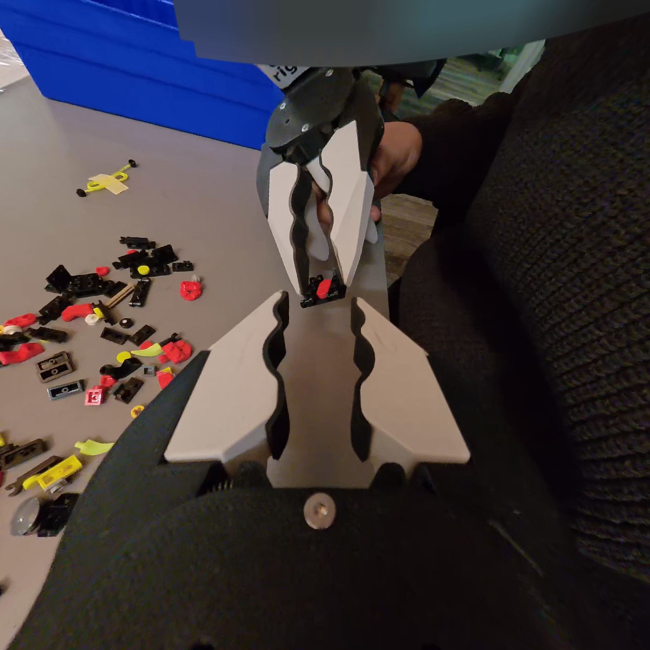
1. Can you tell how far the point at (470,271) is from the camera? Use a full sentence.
The estimated depth of the point at (470,271) from the camera is 219mm.
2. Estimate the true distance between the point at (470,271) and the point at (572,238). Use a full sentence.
The point at (572,238) lies at a distance from the point at (470,271) of about 114mm.
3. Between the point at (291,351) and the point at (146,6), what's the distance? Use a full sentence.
Going straight from the point at (291,351) to the point at (146,6) covers 559mm.
